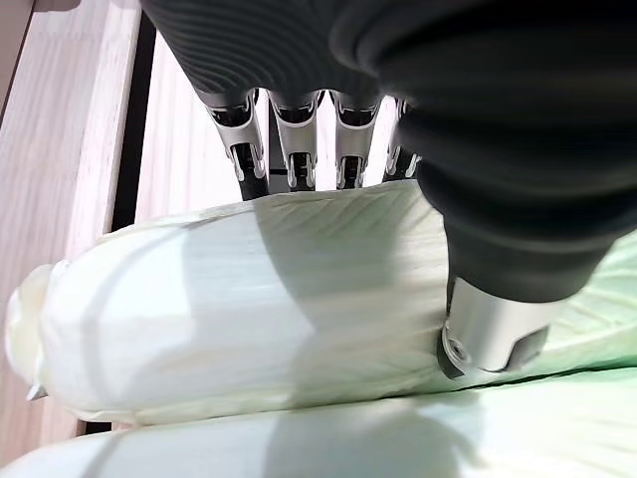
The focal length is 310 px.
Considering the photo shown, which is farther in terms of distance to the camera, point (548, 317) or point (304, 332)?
point (304, 332)

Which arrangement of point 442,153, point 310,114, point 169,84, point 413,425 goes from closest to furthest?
point 442,153 < point 413,425 < point 310,114 < point 169,84

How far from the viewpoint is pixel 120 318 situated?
100 mm

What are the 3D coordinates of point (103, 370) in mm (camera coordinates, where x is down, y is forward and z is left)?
(36, 100, 71)

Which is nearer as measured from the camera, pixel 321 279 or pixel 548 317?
pixel 548 317

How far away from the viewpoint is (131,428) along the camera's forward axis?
0.103 metres

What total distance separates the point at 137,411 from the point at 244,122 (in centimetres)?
10.4

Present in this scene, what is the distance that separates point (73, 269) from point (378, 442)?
11.6cm

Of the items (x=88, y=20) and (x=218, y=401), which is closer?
(x=218, y=401)

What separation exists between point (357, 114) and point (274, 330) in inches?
3.20

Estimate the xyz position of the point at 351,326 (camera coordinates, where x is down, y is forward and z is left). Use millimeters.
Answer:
(22, 101, -9)

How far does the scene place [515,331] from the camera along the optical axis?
0.197 feet

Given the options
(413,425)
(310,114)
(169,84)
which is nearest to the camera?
(413,425)

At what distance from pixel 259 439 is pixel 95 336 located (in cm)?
6.2

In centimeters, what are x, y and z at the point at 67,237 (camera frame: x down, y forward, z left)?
(-0.9, 14.5, 11.9)

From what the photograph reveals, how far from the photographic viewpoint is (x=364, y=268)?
4.08 inches

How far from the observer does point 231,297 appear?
0.101 meters

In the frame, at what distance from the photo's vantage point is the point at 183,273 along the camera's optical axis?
0.343ft

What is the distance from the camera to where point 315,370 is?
102mm

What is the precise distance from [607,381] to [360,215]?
93 mm

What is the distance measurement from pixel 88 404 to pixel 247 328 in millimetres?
57

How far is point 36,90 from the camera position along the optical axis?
15.6 centimetres

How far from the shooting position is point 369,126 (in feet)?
0.407
